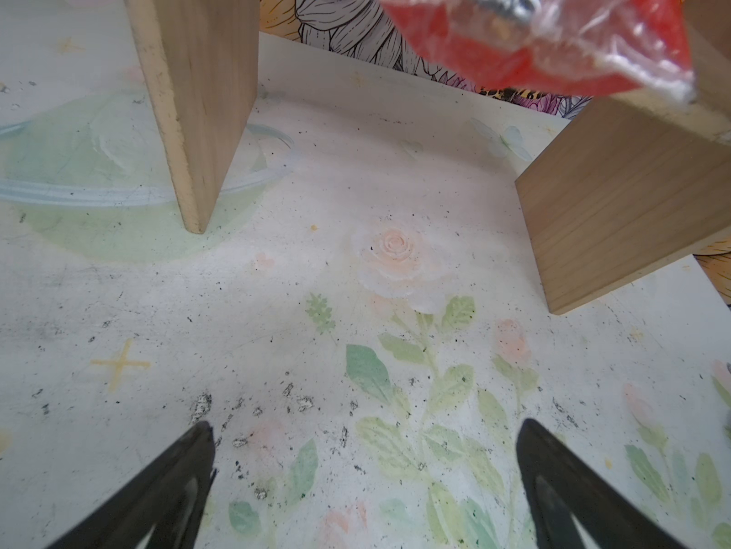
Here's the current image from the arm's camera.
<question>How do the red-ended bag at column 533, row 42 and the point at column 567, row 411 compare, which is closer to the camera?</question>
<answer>That would be the red-ended bag at column 533, row 42.</answer>
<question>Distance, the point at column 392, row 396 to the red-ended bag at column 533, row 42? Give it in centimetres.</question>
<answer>Best guess: 23.4 cm.</answer>
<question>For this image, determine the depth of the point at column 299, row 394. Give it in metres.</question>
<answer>Close to 0.235 m.</answer>
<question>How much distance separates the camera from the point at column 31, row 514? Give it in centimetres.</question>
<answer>The point at column 31, row 514 sits about 16.9 cm away.</answer>
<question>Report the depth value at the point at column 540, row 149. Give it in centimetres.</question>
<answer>About 52.3 cm.</answer>
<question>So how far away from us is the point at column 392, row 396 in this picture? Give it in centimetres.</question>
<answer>The depth is 25.5 cm.</answer>
